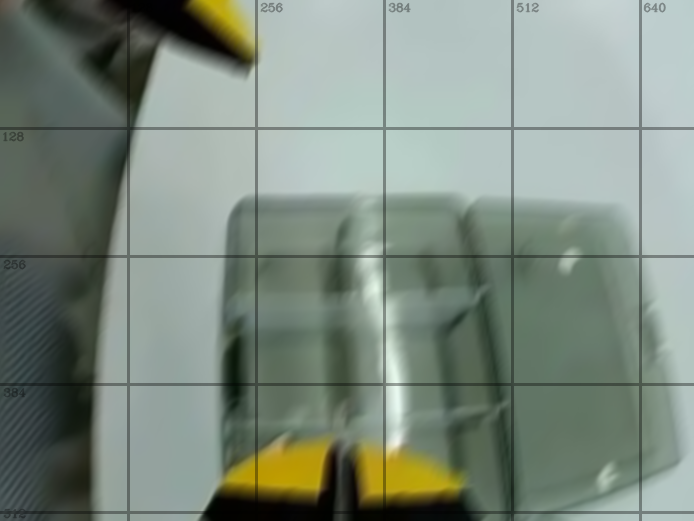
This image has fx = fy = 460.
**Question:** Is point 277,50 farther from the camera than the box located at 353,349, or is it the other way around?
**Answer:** point 277,50

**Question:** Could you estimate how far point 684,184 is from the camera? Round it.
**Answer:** 32 cm

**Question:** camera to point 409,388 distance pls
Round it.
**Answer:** 23 cm

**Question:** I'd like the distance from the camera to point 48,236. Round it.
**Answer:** 23 cm

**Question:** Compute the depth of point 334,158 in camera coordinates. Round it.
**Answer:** 29 cm

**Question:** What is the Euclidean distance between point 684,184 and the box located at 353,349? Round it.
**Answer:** 32 cm

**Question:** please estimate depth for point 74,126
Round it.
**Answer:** 24 cm

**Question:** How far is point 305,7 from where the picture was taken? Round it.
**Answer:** 36 cm

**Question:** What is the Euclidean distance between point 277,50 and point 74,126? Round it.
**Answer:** 17 cm

